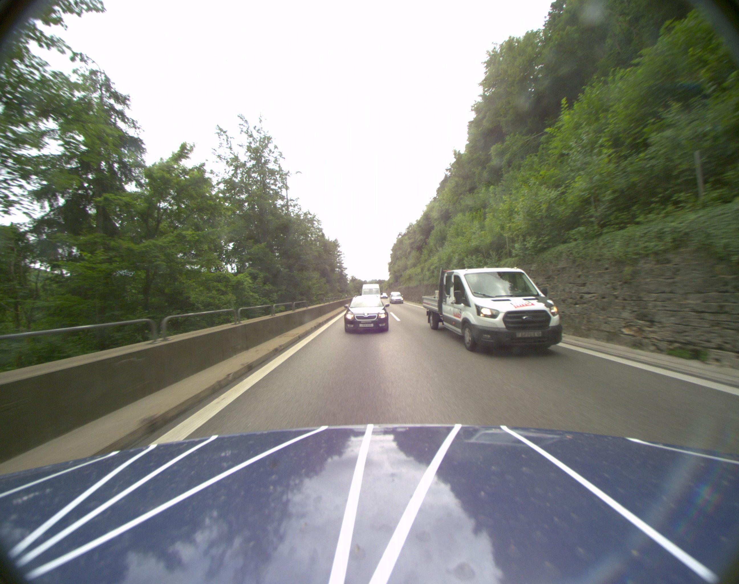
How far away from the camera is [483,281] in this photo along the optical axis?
8627 mm

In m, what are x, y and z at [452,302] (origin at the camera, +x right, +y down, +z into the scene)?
(2.53, 0.23, 8.00)

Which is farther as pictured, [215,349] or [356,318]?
[356,318]

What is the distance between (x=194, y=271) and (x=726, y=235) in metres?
15.8

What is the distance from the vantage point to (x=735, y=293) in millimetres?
4528

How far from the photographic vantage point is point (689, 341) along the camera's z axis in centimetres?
496

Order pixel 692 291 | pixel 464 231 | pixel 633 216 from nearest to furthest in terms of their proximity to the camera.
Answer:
pixel 692 291, pixel 633 216, pixel 464 231

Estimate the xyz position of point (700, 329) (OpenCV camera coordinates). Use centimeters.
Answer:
(614, 64, 483)

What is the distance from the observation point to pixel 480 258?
53.9ft

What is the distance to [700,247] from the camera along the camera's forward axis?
505 cm

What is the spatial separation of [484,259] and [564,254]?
302 inches

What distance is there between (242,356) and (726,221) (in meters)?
10.4

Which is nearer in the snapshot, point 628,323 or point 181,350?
point 181,350

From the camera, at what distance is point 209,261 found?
518 inches

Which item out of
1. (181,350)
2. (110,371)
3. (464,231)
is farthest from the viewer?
(464,231)

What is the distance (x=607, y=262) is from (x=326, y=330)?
10.2 m

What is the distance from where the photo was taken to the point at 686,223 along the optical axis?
5468 mm

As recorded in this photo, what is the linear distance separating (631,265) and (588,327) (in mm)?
1854

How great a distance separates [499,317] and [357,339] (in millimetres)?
4754

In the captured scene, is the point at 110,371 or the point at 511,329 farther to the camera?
the point at 511,329

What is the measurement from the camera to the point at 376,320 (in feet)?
36.7

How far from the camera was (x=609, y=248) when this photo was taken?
7096 mm

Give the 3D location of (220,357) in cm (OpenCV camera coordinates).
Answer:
(-325, 134, 560)
